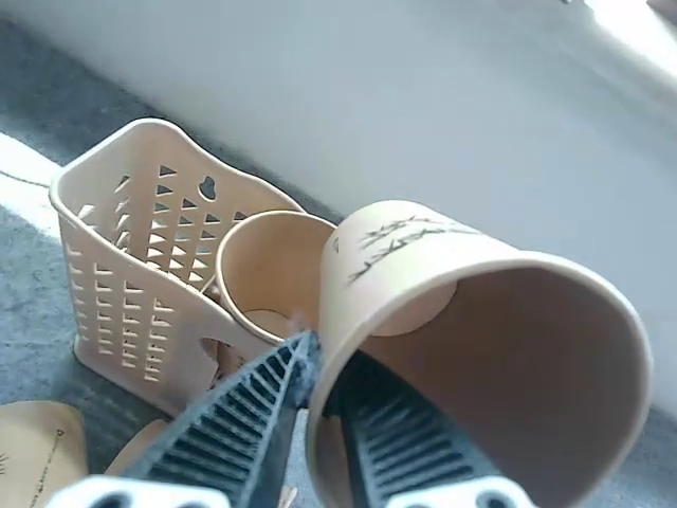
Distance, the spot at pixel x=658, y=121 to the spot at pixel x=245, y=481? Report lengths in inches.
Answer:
About 13.8 in.
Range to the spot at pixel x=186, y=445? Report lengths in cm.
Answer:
I'd say 8.6 cm.
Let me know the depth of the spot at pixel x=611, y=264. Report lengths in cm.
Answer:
The spot at pixel x=611, y=264 sits about 41.0 cm away.
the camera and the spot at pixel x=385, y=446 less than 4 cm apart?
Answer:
No
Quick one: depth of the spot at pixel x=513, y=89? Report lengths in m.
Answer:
The spot at pixel x=513, y=89 sits about 0.339 m away.
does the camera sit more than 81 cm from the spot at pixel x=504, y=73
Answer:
No
